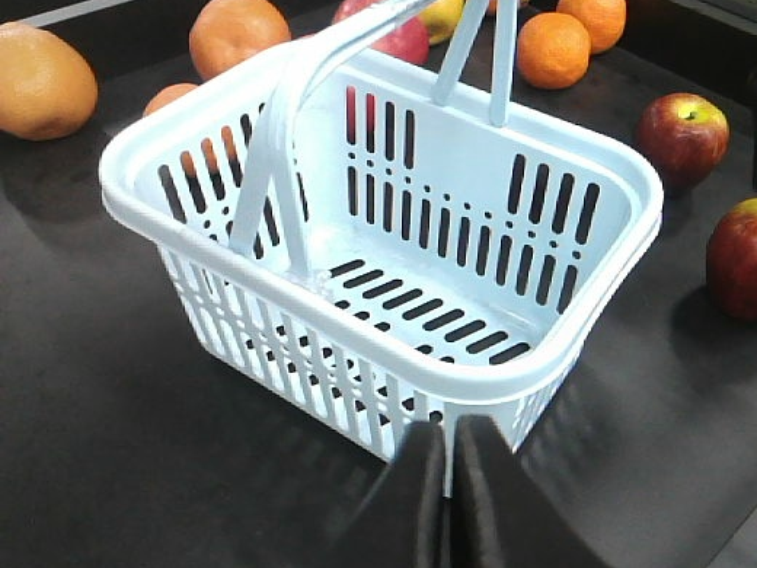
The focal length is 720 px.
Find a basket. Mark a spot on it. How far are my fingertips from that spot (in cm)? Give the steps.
Where the fingertips would meet: pixel (449, 470), depth ≈ 12.0 cm
Basket: pixel (402, 248), depth ≈ 54.3 cm
Ahead = object depth − fingertip depth = 54.3 − 12.0 = 42.3 cm
Right of the fingertips ≈ -3.4 cm
Down from the fingertips ≈ -6.2 cm
Total distance = √(ahead² + right² + down²) = √(42.3² + (-3.4)² + (-6.2)²) = 42.9 cm
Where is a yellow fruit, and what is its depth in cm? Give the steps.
Position in the image: (47, 77)
Edge pixels: (48, 32), (48, 139)
Span in the image = 139 − 32 = 107 px
Real span ≈ 8.8 cm
Depth = focal length × real span / span in the image = 720 × 8.8 / 107 = 59.2 cm
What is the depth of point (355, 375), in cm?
37.5
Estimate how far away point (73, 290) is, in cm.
52.0
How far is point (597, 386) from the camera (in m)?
0.475
